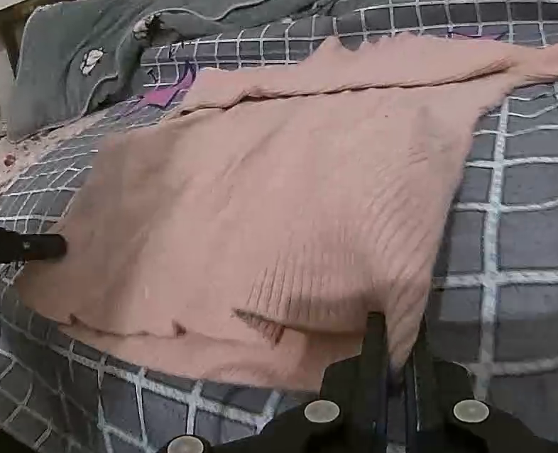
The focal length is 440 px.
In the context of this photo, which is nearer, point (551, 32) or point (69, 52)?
point (551, 32)

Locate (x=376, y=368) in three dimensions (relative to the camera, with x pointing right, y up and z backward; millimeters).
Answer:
(21, -32, -93)

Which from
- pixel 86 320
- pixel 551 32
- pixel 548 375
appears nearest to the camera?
pixel 548 375

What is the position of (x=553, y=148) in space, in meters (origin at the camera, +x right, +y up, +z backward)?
(0.142, 0.042, -0.196)

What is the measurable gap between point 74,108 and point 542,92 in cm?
91.3

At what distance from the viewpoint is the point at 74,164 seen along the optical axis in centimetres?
49.0

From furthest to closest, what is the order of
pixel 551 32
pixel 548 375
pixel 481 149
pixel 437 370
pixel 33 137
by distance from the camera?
pixel 33 137 → pixel 551 32 → pixel 481 149 → pixel 548 375 → pixel 437 370

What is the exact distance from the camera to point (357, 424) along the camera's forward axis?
78mm

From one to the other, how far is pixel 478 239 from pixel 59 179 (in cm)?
45.6

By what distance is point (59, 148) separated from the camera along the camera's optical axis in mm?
626

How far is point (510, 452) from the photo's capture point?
0.06m

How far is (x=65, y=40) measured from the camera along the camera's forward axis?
2.915ft

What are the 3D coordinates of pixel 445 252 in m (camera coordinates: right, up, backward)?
(0.072, -0.012, -0.182)

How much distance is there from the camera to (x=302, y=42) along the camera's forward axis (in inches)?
25.05

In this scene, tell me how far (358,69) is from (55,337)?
1.255 feet

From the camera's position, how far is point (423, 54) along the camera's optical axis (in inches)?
16.71

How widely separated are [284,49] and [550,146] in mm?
529

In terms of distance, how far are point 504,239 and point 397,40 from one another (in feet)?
1.35

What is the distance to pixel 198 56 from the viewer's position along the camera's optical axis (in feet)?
2.34

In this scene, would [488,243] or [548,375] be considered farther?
[488,243]

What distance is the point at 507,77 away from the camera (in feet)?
1.04

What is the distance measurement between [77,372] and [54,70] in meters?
0.85
